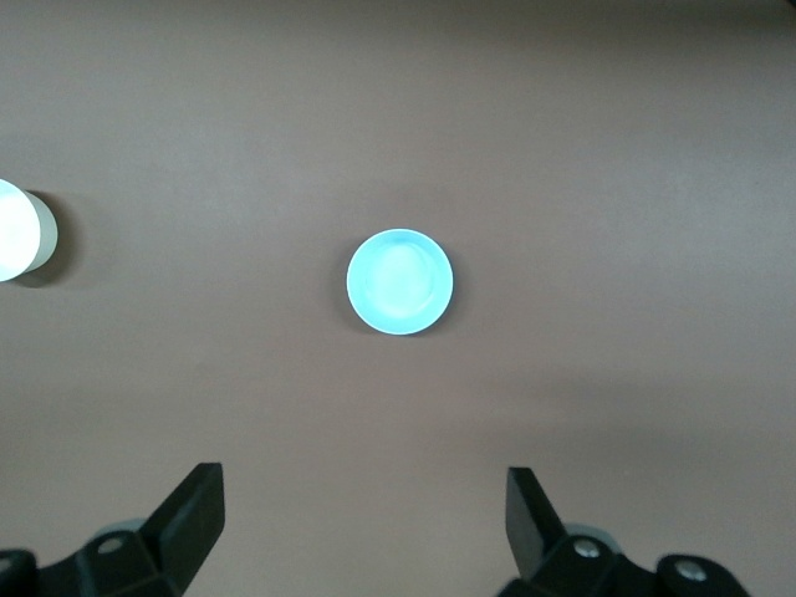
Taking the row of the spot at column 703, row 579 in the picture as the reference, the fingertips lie above it.
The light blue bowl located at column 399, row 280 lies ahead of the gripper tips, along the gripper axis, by 42.9 centimeters.
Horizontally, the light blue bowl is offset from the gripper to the right.
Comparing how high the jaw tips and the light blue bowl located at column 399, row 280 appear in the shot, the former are lower.
